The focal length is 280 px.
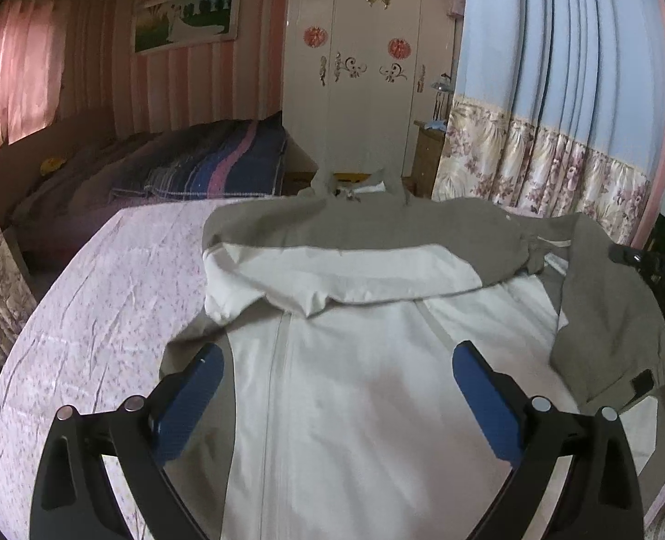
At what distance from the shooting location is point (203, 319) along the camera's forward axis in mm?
254

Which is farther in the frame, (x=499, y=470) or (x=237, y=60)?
(x=237, y=60)

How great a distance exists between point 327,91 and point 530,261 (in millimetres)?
2439

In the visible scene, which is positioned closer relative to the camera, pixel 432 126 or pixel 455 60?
pixel 432 126

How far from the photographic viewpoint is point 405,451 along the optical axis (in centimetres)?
18.3

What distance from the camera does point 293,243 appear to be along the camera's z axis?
357 mm

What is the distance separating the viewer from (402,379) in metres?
0.235

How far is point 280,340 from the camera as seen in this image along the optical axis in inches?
10.61

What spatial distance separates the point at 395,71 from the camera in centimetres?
210.2

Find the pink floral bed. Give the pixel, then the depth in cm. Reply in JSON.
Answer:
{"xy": [105, 294], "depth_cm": 29.2}

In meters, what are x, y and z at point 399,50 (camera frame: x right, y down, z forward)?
(0.608, -1.997, 1.981)

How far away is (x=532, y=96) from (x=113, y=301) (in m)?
0.868

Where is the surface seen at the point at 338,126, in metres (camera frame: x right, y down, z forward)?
(0.056, -1.317, 2.378)

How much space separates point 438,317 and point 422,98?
8.871ft

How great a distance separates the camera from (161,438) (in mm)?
56

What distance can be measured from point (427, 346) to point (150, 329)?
28.8 cm

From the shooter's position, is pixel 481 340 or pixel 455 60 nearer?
pixel 481 340

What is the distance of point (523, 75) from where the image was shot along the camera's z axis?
418mm
